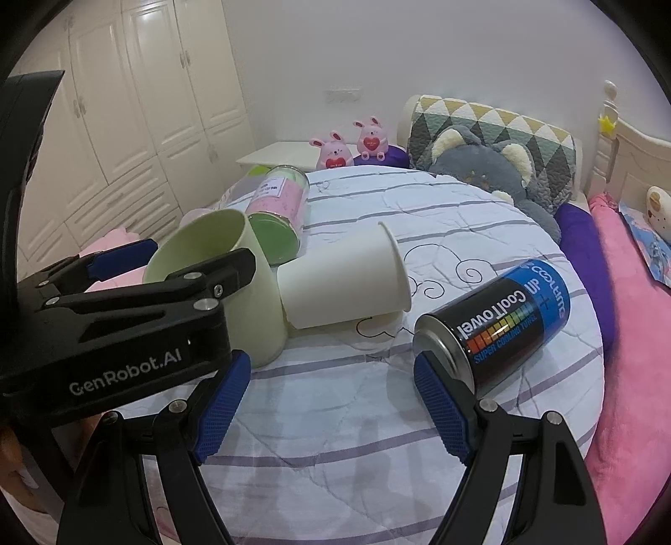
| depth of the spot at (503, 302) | 0.127 m |
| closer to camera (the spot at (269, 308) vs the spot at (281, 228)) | The spot at (269, 308) |
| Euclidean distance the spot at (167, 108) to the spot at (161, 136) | 0.204 m |
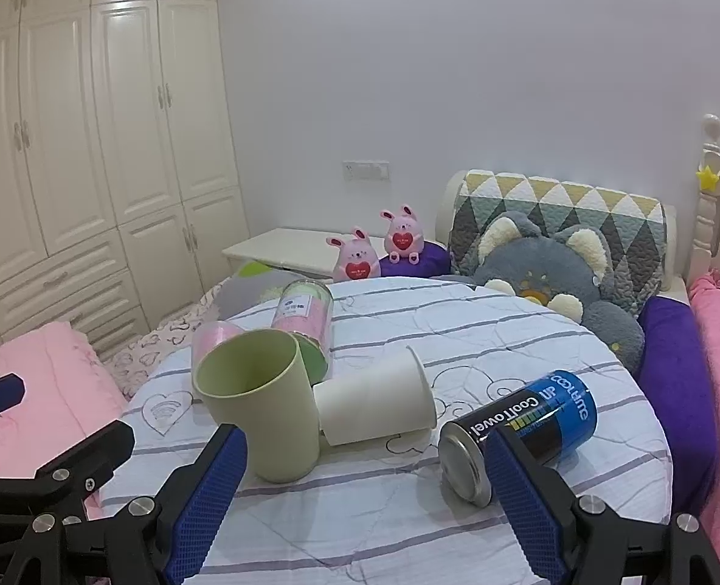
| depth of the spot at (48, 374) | 0.774 m |
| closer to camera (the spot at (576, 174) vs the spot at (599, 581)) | The spot at (599, 581) |
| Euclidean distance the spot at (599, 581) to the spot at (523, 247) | 0.977 m |
